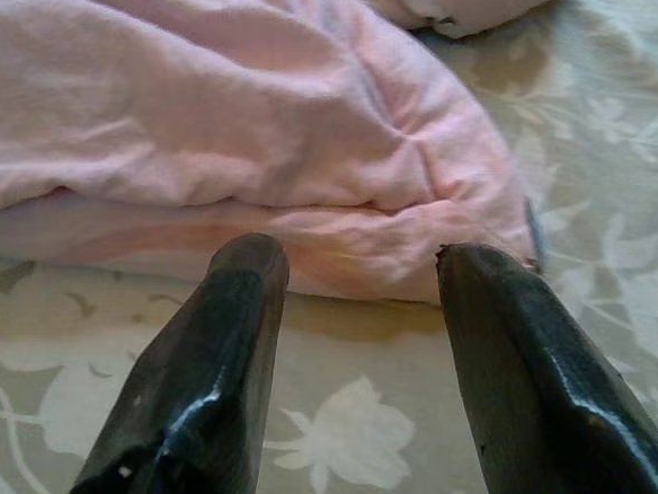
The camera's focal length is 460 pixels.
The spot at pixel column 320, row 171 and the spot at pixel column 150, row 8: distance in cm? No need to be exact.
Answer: 8 cm.
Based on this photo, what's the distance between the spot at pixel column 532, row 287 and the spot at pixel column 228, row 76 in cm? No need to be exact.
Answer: 13 cm.
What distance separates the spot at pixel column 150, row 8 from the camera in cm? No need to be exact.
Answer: 16 cm.
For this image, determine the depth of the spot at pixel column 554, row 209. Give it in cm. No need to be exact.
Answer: 23 cm.
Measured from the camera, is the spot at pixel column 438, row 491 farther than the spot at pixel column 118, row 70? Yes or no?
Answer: Yes.
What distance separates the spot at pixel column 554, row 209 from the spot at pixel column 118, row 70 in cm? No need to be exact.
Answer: 21 cm.
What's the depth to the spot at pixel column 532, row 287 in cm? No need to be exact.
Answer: 7 cm.
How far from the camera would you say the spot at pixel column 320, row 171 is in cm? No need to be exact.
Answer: 18 cm.
